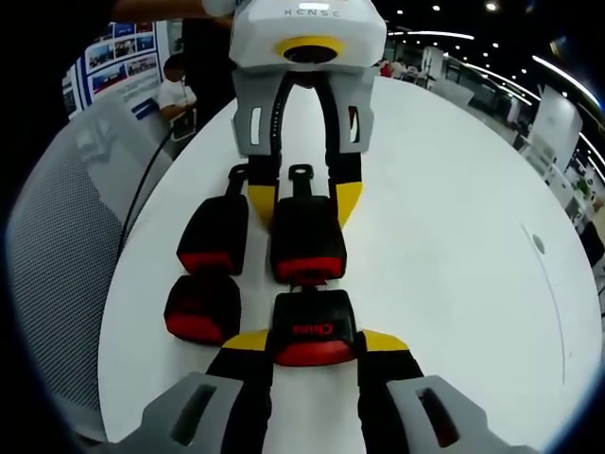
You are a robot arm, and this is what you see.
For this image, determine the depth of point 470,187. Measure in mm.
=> 240 millimeters
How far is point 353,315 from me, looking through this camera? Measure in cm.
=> 11.1 centimeters
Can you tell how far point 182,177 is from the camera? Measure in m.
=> 0.248 meters
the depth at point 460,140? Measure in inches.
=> 14.4 inches
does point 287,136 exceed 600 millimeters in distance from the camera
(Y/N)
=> N
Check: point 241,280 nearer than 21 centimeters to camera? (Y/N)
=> Y
